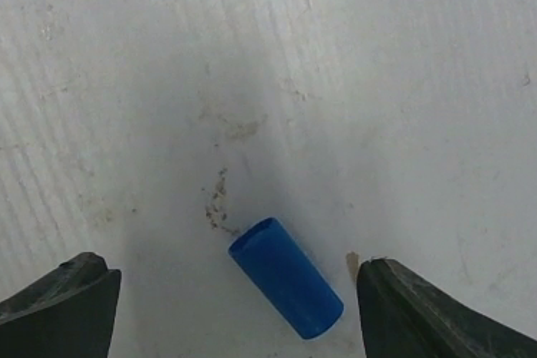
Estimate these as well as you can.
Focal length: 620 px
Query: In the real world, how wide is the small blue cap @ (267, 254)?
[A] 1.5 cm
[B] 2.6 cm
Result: A
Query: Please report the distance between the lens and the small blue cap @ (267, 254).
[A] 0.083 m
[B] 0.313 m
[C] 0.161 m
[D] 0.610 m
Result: C
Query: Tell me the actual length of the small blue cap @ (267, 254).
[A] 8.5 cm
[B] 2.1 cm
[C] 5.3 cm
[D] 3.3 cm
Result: D
